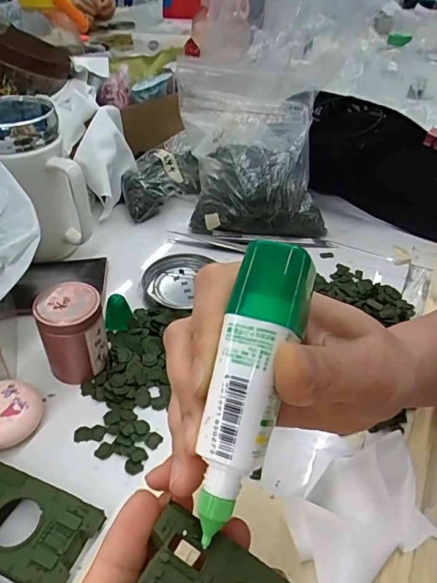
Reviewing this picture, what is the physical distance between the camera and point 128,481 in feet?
0.91

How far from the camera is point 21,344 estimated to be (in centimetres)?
35.9

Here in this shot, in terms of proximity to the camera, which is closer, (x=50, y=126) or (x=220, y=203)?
(x=50, y=126)

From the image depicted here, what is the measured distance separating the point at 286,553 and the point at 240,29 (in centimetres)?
80.8

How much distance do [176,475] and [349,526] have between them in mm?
146

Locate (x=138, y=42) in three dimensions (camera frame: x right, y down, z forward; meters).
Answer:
(-0.159, -0.492, 0.875)

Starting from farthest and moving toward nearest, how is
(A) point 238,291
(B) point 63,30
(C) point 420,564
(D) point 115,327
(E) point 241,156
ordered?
(B) point 63,30 → (E) point 241,156 → (D) point 115,327 → (C) point 420,564 → (A) point 238,291

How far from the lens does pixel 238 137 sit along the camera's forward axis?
1.598 feet

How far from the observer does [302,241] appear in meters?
0.48

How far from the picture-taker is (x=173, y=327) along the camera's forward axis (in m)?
0.18

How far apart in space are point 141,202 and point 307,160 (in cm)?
18.9

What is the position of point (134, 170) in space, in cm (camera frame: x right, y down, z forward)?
(-10.2, -14.7, 53.9)

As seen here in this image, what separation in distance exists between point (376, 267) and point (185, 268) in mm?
197

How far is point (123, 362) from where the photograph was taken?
0.34m

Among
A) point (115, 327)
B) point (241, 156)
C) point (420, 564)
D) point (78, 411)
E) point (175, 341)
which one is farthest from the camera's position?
point (241, 156)

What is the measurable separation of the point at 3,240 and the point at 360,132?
38.9cm

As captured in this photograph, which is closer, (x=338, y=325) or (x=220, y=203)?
(x=338, y=325)

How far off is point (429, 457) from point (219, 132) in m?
0.38

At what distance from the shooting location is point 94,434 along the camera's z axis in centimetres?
30.1

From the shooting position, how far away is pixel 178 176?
0.51 metres

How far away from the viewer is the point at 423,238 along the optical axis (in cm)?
50.1

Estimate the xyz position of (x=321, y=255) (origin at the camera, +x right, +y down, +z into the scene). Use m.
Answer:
(0.110, -0.038, 0.470)

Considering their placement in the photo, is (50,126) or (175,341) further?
(50,126)
